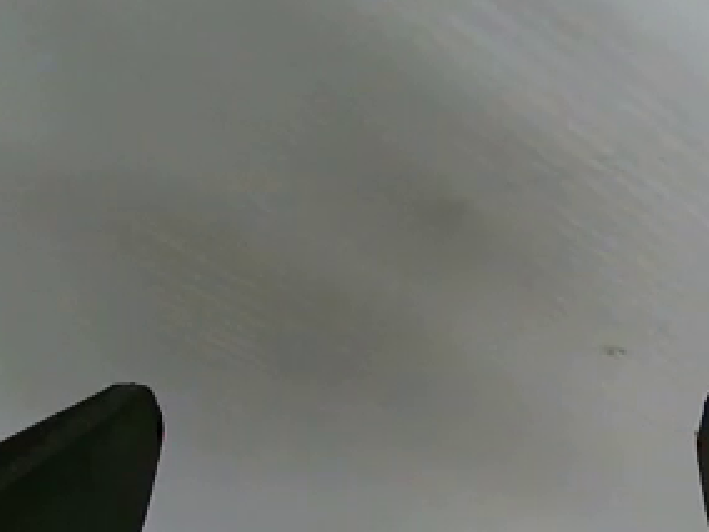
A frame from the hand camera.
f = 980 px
the surface at (505, 508) distance from lens: 9.8 inches.
distance from camera to the surface at (171, 350): 9.4 inches.
range to the surface at (580, 293): 8.6 inches.
estimated depth of the surface at (602, 495): 9.6 inches.
farther from camera (the surface at (445, 58) vs the surface at (340, 465)): The surface at (340, 465).
